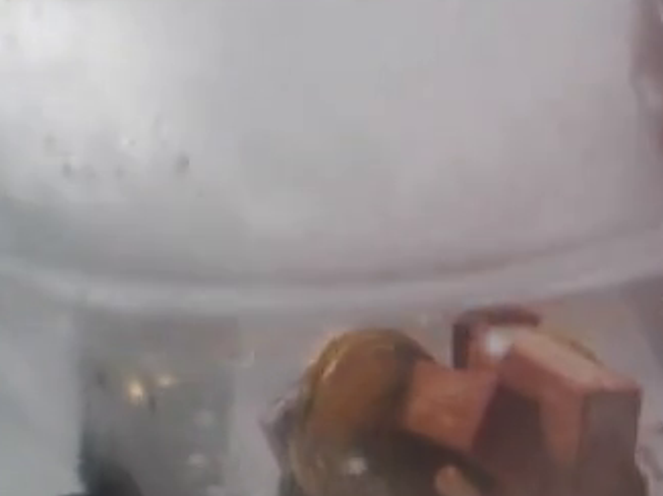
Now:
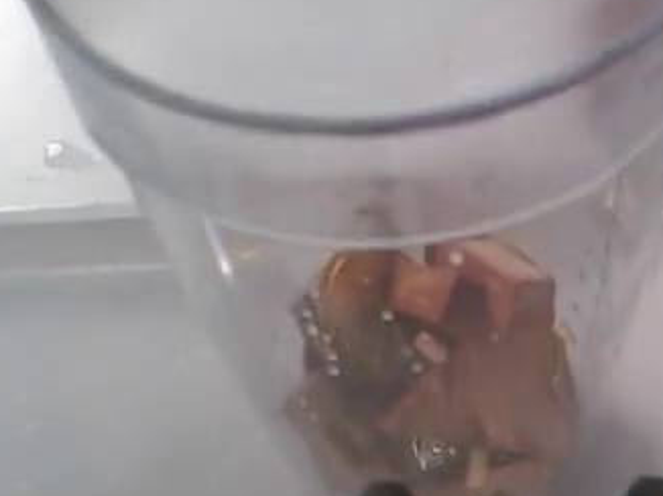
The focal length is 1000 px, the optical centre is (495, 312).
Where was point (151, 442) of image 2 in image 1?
out of view
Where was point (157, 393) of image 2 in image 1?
out of view
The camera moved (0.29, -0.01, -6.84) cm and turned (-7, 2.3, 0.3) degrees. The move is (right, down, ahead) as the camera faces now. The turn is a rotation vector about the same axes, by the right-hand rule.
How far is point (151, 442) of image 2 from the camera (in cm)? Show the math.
Match in image 1: out of view, so can't triangulate
Depth ≈ 24.7 cm
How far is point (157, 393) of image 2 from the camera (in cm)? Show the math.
Match in image 1: out of view, so can't triangulate
Depth ≈ 25.5 cm
